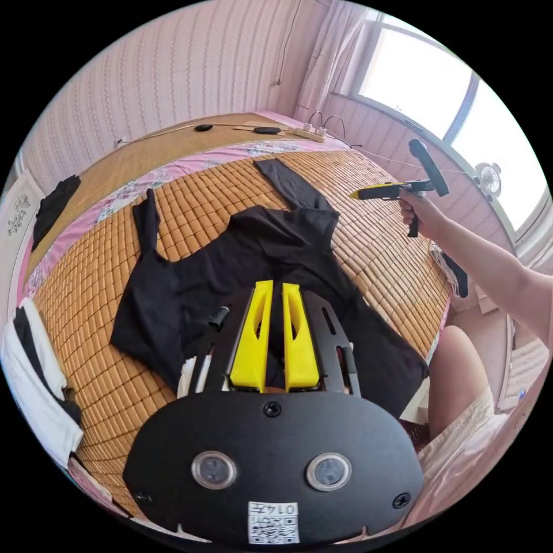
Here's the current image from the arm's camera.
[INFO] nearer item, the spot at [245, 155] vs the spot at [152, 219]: The spot at [152, 219].
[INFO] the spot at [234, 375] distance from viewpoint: 6.1 centimetres.
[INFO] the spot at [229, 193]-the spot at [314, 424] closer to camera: The spot at [314, 424].
